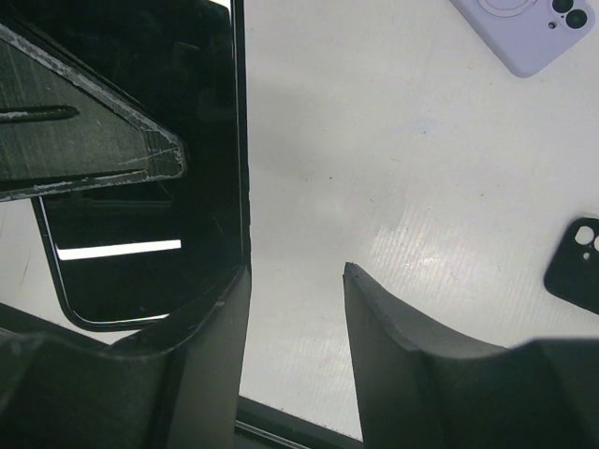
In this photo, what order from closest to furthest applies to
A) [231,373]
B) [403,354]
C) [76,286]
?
[403,354] < [231,373] < [76,286]

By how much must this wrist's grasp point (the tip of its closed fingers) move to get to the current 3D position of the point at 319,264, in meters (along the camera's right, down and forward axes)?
(0.020, 0.016, 0.203)

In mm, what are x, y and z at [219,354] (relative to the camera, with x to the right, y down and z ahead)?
(-21, 32, 93)

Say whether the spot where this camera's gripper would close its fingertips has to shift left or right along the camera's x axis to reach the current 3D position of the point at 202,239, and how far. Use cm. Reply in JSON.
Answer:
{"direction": "left", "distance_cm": 3.5}

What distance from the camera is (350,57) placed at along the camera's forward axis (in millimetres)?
342

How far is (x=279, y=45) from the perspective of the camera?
0.350 meters

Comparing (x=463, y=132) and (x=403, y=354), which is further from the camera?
(x=463, y=132)

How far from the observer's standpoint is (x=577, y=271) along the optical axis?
12.53 inches

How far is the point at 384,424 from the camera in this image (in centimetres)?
8.4

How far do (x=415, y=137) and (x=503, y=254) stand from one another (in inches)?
5.25

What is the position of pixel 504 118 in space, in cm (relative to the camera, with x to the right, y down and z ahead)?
(18.4, -10.0, 32.6)

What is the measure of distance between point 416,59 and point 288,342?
0.964 ft

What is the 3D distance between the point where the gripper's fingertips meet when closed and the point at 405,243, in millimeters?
216

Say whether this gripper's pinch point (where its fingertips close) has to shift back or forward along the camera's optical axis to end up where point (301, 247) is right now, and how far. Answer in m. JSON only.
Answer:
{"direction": "forward", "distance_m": 0.204}

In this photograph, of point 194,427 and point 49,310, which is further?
point 49,310

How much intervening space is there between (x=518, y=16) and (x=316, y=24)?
0.177 m

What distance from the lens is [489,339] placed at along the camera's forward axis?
334 millimetres

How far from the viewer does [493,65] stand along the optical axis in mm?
326

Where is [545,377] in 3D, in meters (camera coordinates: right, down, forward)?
(0.022, 0.014, 0.033)

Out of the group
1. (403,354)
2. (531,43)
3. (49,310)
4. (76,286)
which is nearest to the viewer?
(403,354)

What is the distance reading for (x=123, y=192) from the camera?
12.7cm

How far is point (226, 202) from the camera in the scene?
0.134 metres

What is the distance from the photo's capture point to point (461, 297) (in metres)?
0.336

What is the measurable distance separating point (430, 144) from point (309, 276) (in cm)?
16.7

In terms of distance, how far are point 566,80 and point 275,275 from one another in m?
0.315

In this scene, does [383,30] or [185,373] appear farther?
[383,30]

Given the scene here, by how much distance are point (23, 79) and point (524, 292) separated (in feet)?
1.230
